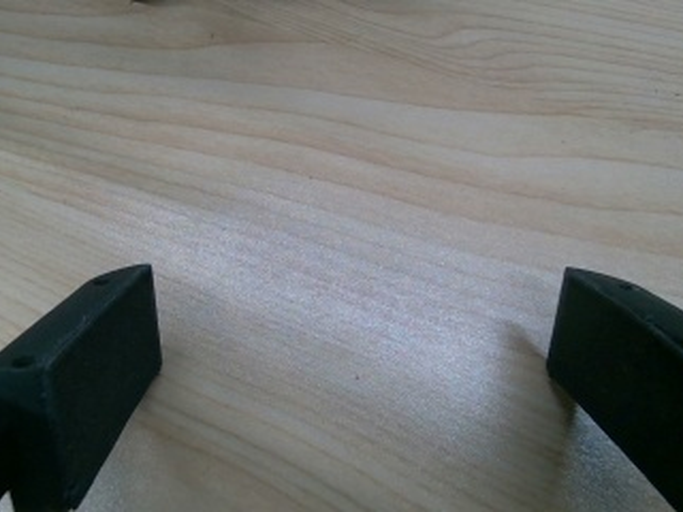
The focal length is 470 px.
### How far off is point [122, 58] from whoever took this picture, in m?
0.106 m

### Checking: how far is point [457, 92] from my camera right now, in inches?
4.2 in

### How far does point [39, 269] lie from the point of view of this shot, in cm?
7.8 cm

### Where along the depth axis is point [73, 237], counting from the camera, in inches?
3.2 in

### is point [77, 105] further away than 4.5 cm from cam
yes

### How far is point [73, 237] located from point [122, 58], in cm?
5.0 cm

